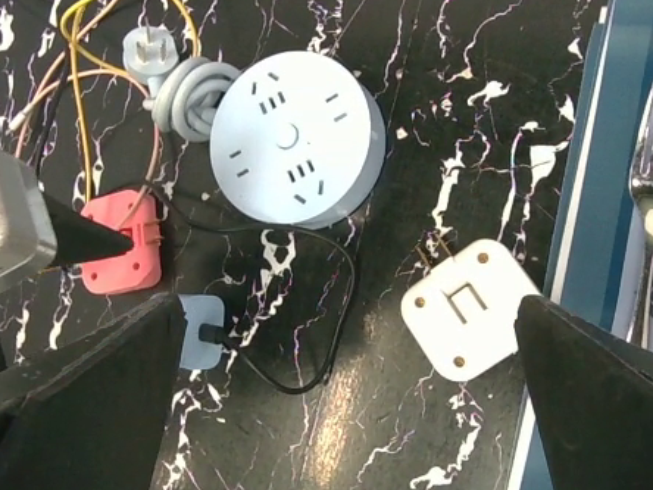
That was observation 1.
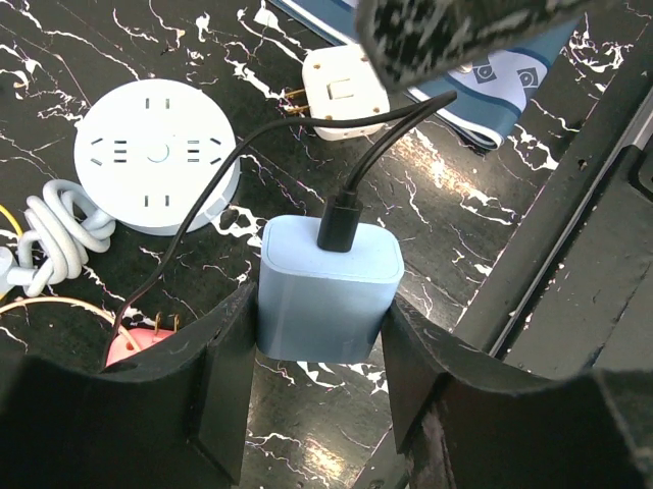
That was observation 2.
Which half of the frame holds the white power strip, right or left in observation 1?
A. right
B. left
A
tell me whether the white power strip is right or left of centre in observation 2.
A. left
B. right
A
